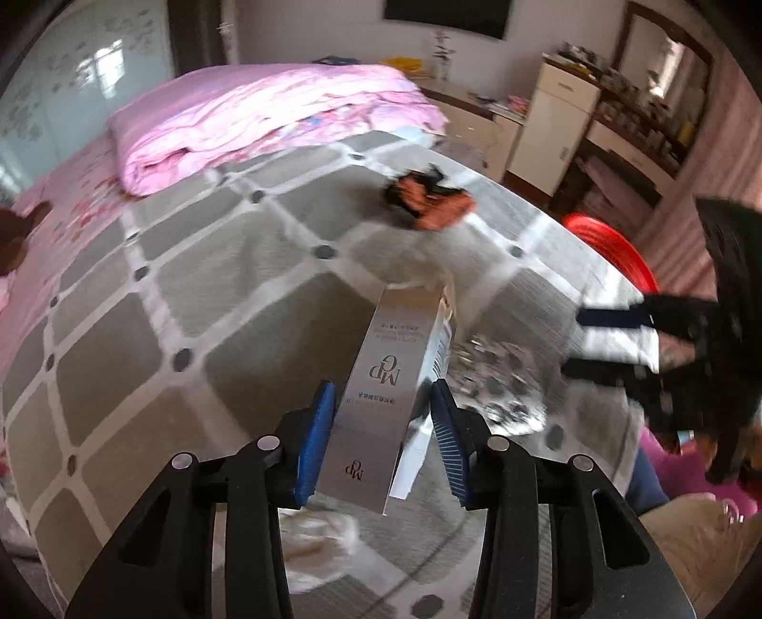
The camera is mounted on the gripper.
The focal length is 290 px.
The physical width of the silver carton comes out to 3 centimetres.
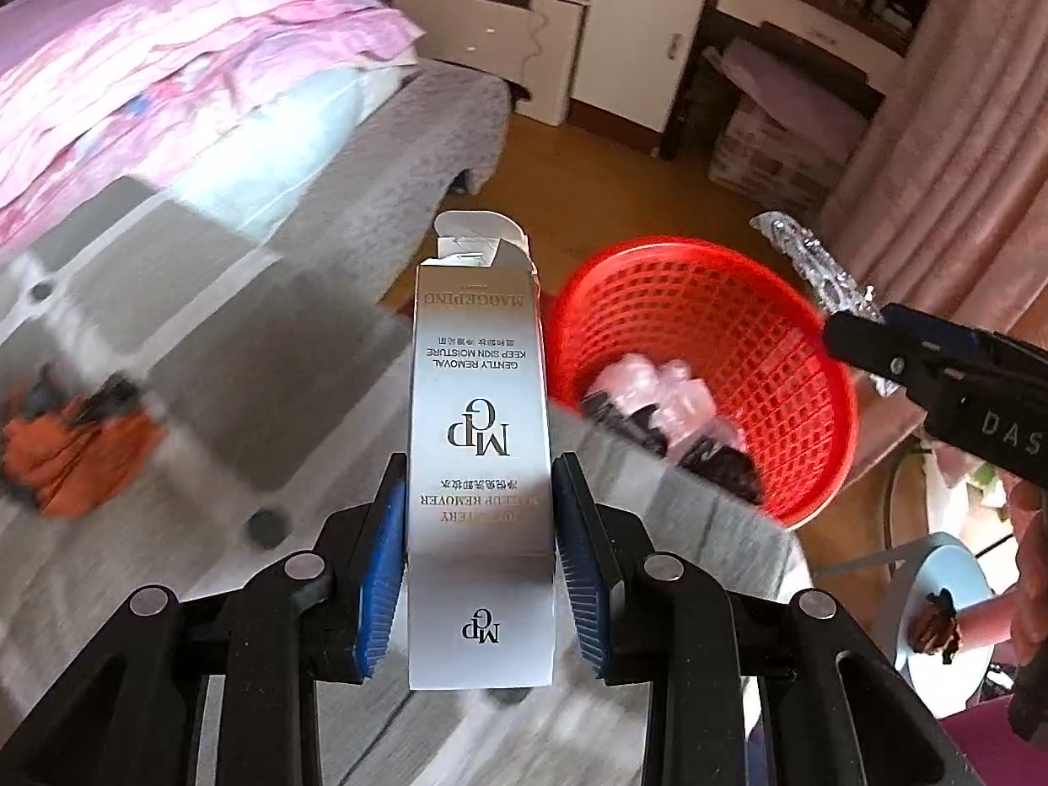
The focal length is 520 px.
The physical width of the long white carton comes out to 3 centimetres.
